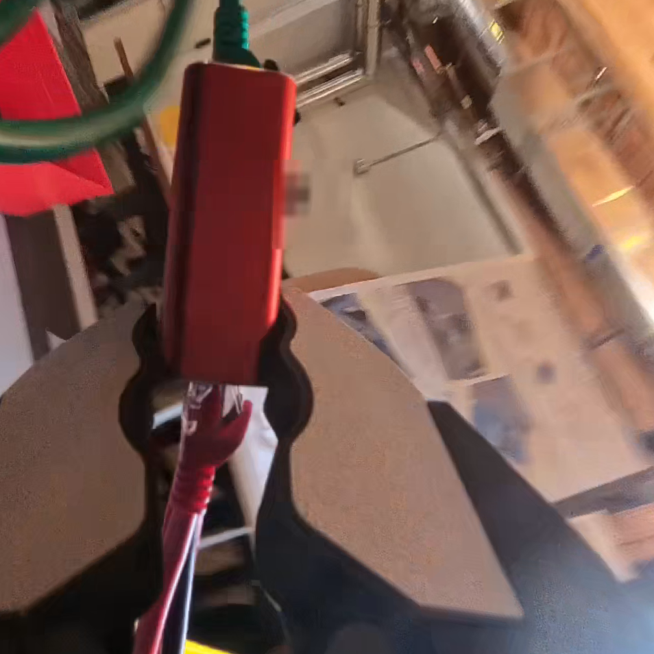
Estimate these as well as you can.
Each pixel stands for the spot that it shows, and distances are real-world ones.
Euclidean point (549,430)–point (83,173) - 23 inches
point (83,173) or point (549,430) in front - Point (83,173)
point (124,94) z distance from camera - 4 inches
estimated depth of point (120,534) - 3 inches
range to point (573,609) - 3 inches
